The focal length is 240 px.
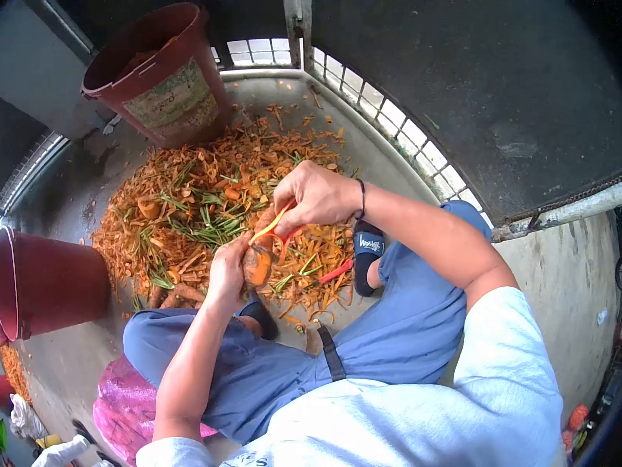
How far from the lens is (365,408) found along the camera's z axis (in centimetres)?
22.6

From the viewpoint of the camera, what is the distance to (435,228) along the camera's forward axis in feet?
0.94

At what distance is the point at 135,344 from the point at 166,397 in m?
0.12

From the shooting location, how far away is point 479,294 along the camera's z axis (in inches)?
10.25

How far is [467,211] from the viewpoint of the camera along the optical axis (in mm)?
356

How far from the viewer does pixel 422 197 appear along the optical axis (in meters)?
0.82

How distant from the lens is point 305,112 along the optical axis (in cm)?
91.0

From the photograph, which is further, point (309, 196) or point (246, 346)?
point (246, 346)

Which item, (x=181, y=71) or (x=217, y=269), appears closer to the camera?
(x=217, y=269)

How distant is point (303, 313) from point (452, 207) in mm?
599

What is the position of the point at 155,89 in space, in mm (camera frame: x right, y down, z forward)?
(-403, -395, 452)

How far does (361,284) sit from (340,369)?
1.401 ft

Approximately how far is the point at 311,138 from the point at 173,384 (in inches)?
35.21

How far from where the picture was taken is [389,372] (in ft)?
1.12

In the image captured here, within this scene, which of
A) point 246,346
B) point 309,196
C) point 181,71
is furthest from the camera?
point 181,71

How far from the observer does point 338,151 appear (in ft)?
2.90

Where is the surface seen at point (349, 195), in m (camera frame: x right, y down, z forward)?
(0.048, -0.047, 0.292)

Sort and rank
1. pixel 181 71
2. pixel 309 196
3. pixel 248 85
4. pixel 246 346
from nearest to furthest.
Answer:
pixel 309 196, pixel 246 346, pixel 181 71, pixel 248 85

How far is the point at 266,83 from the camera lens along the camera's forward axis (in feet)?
3.04

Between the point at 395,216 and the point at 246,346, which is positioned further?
the point at 246,346

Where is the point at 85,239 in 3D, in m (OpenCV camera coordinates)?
(-1.107, 0.025, 0.786)

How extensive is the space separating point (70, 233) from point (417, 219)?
4.903ft

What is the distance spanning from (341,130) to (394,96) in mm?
292
